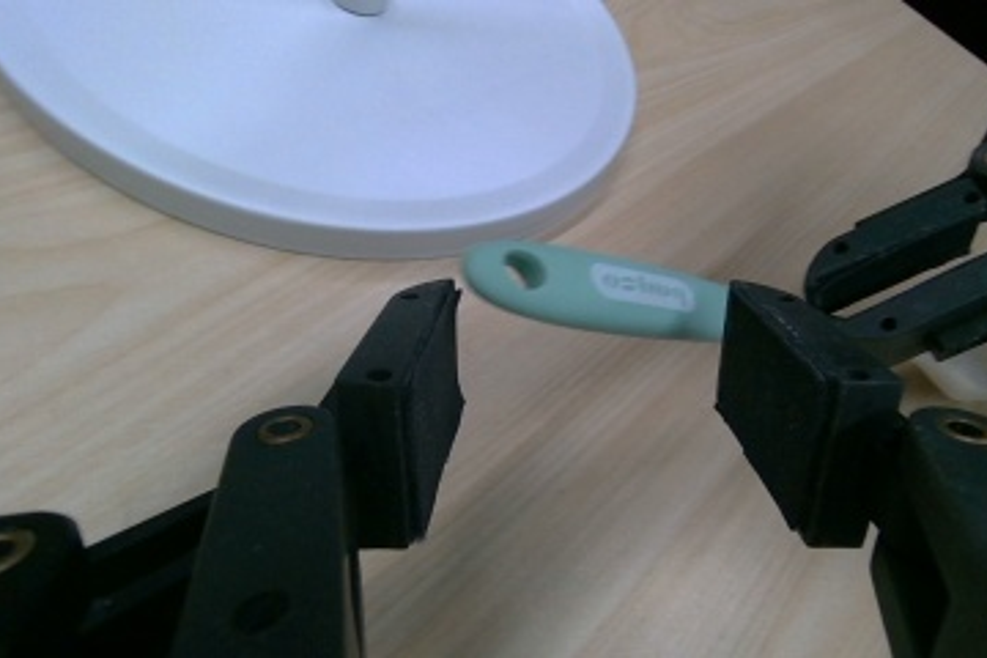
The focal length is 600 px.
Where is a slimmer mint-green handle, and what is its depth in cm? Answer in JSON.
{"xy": [568, 286], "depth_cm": 9.7}
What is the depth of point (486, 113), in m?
0.197
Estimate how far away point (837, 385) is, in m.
0.073
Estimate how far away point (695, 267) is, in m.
0.205
